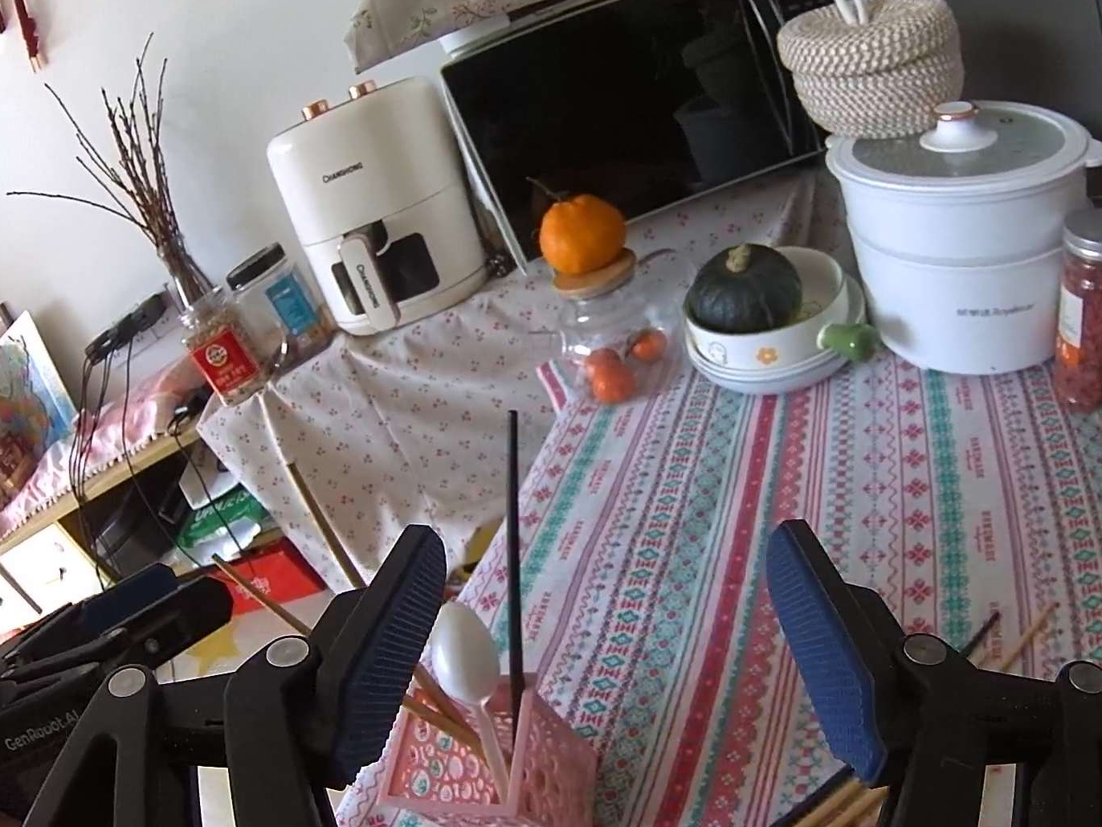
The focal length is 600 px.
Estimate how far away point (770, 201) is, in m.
0.712
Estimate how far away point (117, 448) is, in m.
0.744
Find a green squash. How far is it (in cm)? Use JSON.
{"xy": [750, 287], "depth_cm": 49.7}
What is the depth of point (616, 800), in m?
0.276
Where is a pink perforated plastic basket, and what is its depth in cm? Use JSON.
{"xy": [438, 779], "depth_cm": 25.3}
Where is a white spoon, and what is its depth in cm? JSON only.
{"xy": [465, 657], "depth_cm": 25.0}
